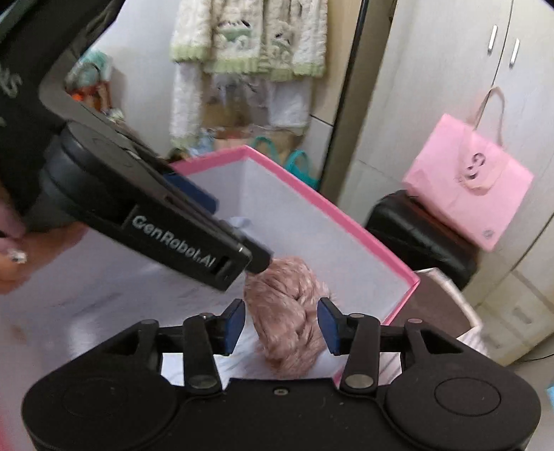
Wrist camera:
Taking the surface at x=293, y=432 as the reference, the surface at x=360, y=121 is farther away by 85 centimetres.
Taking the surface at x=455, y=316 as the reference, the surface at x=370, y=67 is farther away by 48 centimetres.
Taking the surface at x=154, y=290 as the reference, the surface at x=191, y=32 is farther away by 37 centimetres.
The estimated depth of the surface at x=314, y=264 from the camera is 25 centimetres.
